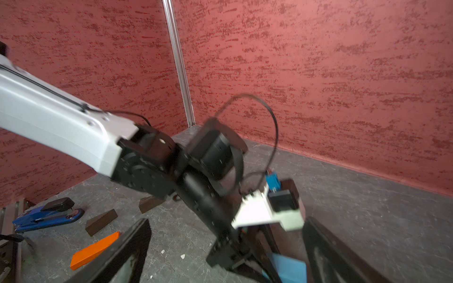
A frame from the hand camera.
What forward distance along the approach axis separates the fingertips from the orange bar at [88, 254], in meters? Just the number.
0.138
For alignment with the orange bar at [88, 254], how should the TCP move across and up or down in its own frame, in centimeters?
left: 29.4, down: 27.5
